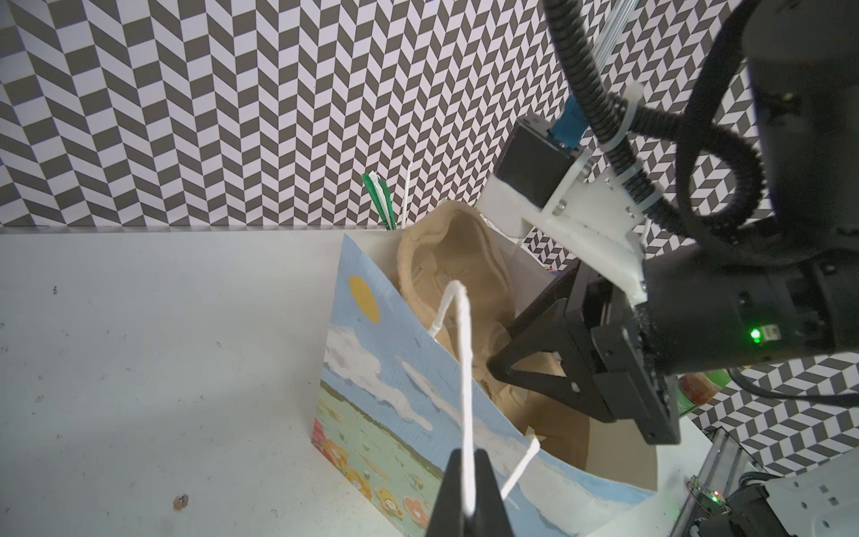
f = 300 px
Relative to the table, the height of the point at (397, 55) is 30.8 cm.
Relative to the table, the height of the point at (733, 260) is 35.5 cm.
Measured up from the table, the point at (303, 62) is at 25.7 cm.
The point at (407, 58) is 30.9 cm above the table.
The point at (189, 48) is 23.3 cm above the table.
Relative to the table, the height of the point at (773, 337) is 34.1 cm.
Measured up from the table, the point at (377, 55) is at 29.8 cm.
